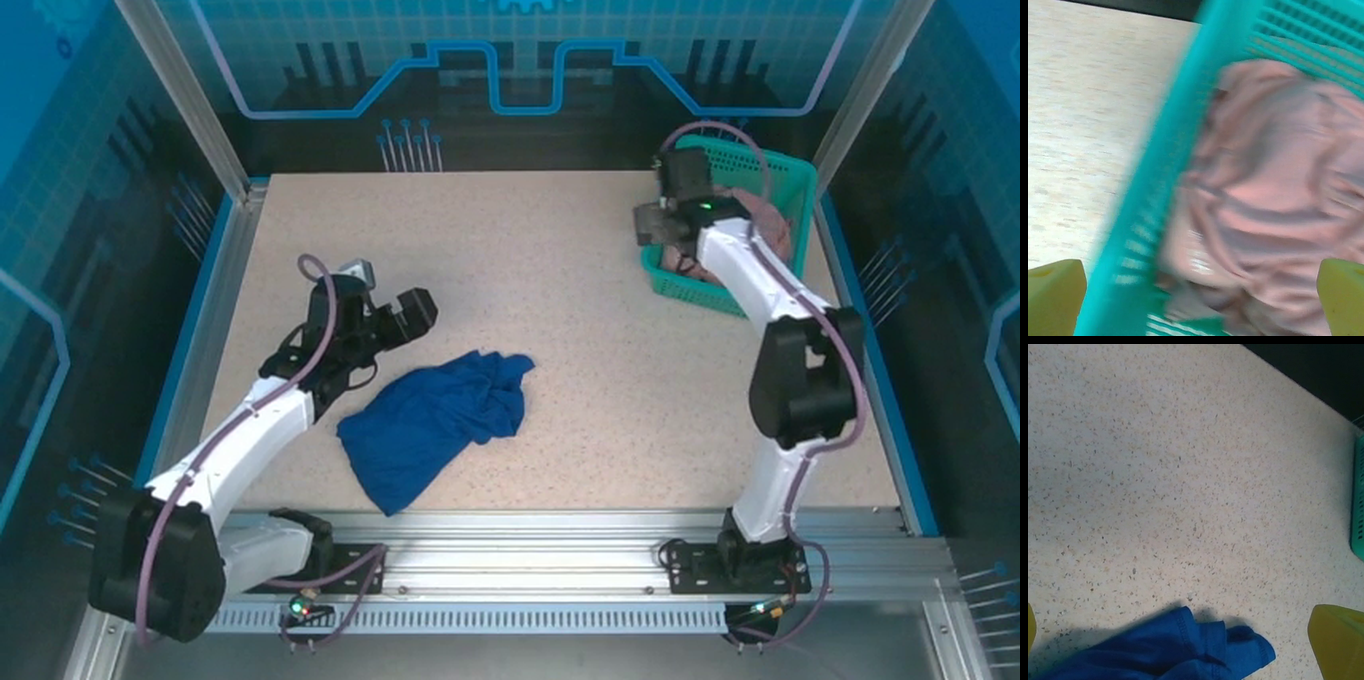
what's the forward distance to the stitched hem at (1183, 627) from the fingertips along the gripper's axis
A) 11 centimetres
B) 21 centimetres
C) 42 centimetres
D) 5 centimetres
A
left or right of the gripper, the stitched hem at (1183, 627)?
A) right
B) left
A
From the camera's perspective on the wrist, up or down to point at the stitched hem at (1183, 627)?
A) up
B) down
B
